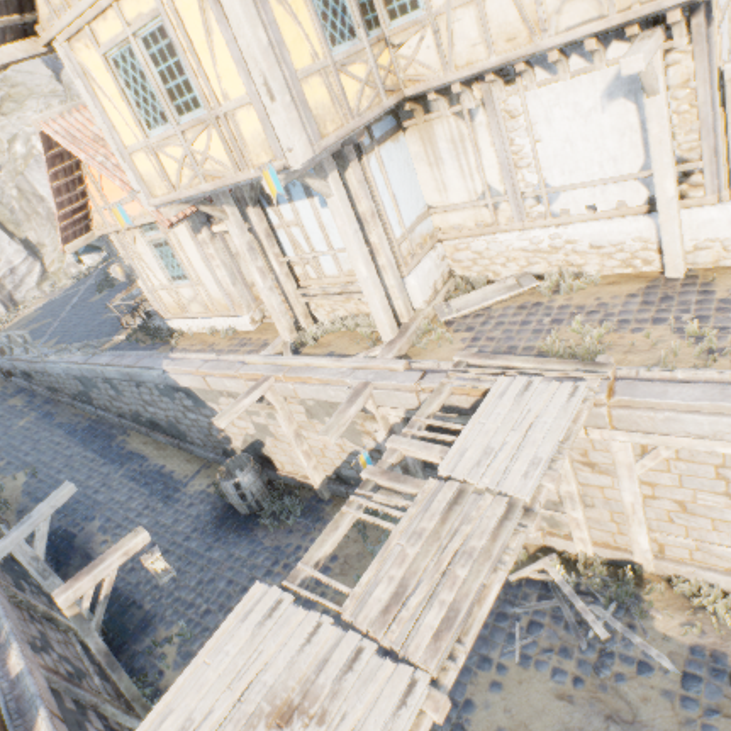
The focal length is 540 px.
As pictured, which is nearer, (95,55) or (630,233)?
(95,55)

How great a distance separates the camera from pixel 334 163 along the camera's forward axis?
928 cm

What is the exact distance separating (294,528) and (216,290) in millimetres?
6141

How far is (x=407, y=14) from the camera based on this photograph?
841 centimetres

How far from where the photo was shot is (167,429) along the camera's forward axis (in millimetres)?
15826

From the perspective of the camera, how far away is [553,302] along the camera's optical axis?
9.83 meters

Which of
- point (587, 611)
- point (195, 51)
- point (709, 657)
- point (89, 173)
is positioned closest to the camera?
point (195, 51)

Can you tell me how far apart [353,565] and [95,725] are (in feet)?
15.9

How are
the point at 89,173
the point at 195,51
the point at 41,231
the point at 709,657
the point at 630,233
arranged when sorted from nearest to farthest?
1. the point at 195,51
2. the point at 709,657
3. the point at 630,233
4. the point at 89,173
5. the point at 41,231

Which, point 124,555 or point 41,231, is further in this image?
point 41,231

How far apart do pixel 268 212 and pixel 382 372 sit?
4.43 meters

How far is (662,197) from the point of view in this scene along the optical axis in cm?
848

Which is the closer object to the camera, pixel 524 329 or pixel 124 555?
pixel 124 555

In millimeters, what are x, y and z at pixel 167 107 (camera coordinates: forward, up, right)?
(7907, 3968, -3053)

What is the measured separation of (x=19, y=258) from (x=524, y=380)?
43814 millimetres

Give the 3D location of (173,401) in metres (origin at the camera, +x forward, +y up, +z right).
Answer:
(14.35, -0.93, -5.18)

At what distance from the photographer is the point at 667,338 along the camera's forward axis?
26.3 feet

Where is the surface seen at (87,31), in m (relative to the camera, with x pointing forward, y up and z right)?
(7.74, 5.13, -4.27)

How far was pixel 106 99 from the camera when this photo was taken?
852 cm

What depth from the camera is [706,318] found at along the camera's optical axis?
8089 mm

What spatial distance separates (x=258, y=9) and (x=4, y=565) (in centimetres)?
1175

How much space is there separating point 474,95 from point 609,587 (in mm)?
8287

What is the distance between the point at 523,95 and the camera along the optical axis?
890 cm
